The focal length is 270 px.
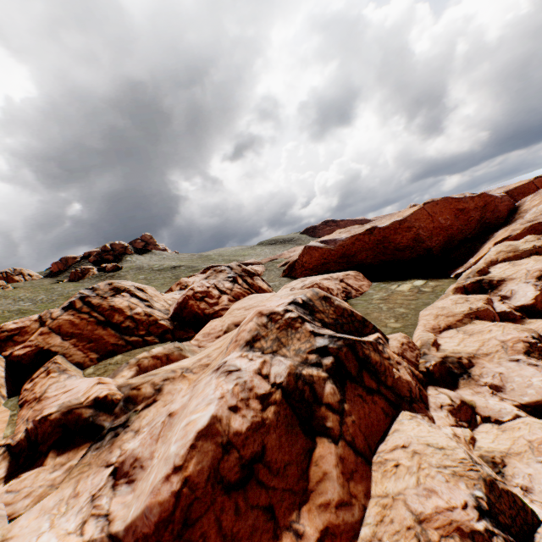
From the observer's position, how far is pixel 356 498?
8391 mm

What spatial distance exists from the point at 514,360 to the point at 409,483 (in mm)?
10764

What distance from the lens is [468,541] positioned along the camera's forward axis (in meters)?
6.46

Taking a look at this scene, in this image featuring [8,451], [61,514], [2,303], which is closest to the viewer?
[61,514]

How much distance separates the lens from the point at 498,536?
6.46 metres

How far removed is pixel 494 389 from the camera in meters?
13.6

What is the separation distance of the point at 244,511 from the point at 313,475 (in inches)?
93.3

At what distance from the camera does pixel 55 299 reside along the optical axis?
5184cm

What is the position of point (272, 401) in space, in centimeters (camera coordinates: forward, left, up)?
(1005, -5, -485)

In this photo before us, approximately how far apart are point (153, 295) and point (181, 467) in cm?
3102

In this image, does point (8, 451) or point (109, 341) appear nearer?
point (8, 451)

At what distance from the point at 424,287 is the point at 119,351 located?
113 ft

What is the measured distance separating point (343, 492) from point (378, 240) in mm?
40783

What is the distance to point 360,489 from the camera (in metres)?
8.61

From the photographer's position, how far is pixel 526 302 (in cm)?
2092

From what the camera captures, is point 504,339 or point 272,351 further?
point 504,339

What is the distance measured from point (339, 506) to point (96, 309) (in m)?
29.5

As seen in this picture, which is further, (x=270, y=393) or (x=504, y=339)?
(x=504, y=339)

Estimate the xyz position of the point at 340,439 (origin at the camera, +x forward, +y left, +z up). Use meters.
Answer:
(9.48, -2.45, -5.91)

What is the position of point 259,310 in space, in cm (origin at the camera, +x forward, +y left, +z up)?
(1546, 65, -225)

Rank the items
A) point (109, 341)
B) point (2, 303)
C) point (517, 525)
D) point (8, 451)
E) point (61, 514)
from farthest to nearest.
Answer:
point (2, 303) > point (109, 341) > point (8, 451) > point (61, 514) > point (517, 525)

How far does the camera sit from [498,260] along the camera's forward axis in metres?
26.8

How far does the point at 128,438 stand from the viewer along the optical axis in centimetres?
1304
